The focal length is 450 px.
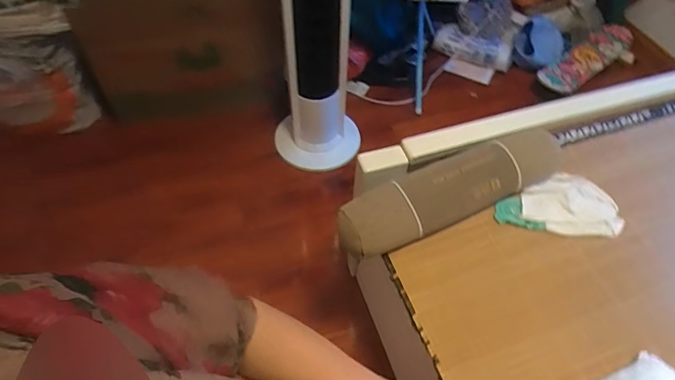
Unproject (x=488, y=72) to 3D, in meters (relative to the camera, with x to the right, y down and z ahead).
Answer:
(0.576, -0.450, 1.720)

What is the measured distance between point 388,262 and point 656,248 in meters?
0.527

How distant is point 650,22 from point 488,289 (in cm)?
159.3

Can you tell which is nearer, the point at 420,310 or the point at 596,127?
the point at 420,310

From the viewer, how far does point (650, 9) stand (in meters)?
1.732

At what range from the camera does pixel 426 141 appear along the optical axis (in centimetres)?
92.9

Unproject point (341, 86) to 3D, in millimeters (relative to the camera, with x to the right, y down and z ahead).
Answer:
(13, -310, 1359)

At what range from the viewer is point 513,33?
5.682 ft

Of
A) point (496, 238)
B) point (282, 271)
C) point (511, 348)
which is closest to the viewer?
point (511, 348)

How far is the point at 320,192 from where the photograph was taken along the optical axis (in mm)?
1480

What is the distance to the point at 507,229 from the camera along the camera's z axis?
2.877 feet

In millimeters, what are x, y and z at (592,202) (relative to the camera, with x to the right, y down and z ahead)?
(519, 26, 906)

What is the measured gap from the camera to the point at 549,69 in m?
1.671

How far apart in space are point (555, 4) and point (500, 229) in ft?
4.373

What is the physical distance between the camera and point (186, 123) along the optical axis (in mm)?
1653

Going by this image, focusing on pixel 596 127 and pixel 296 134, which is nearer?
pixel 596 127

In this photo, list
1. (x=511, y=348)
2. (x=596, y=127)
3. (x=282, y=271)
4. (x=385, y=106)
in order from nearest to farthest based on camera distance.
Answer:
1. (x=511, y=348)
2. (x=596, y=127)
3. (x=282, y=271)
4. (x=385, y=106)

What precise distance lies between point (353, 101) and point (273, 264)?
0.708 m

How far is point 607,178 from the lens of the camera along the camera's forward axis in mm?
964

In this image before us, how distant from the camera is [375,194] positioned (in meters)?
0.850

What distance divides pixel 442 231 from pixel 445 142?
0.186 meters

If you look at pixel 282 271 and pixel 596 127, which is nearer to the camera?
pixel 596 127

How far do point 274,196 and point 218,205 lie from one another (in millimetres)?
173
